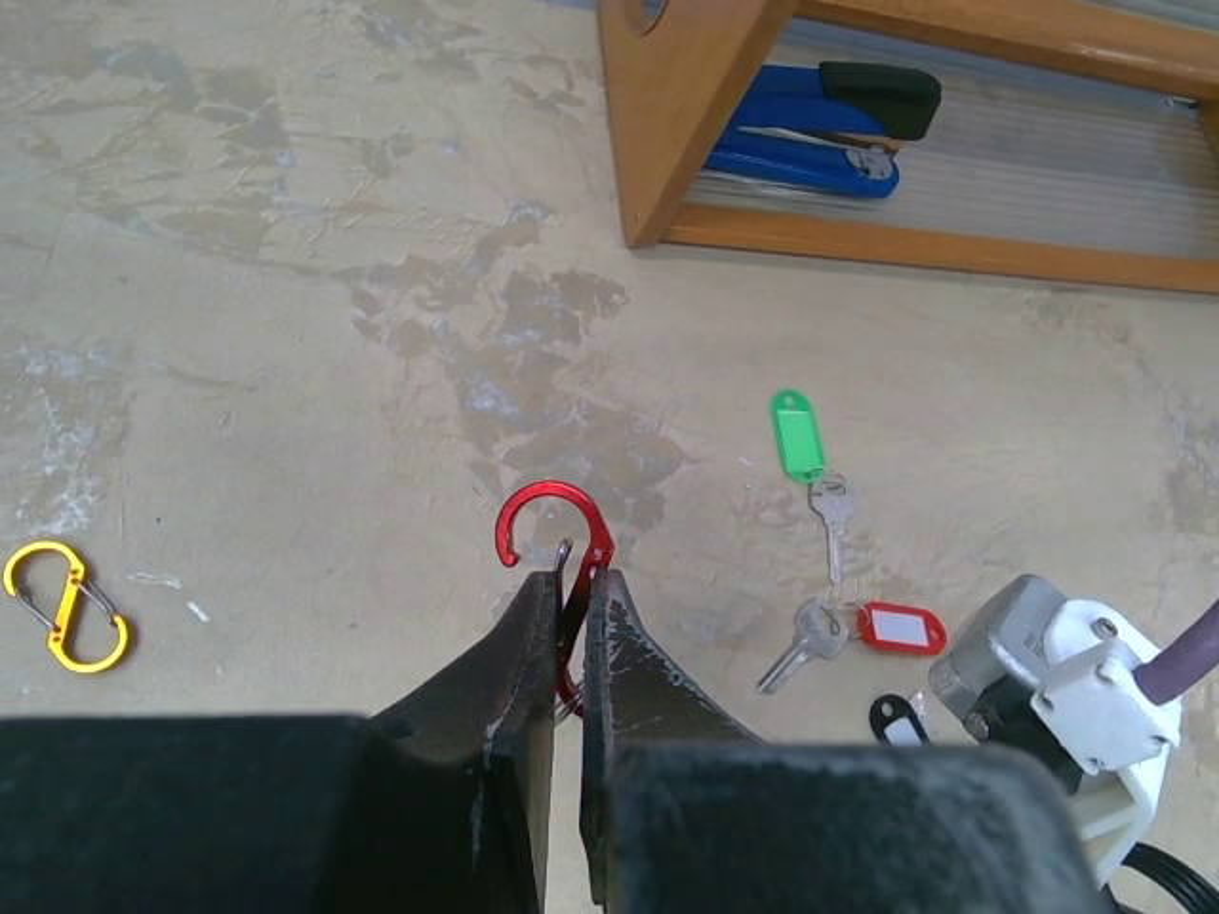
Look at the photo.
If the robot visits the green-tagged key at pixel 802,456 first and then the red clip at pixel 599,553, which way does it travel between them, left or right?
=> Left.
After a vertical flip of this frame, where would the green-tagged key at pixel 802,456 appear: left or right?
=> Right.
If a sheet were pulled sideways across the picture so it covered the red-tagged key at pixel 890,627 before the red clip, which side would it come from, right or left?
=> Right.
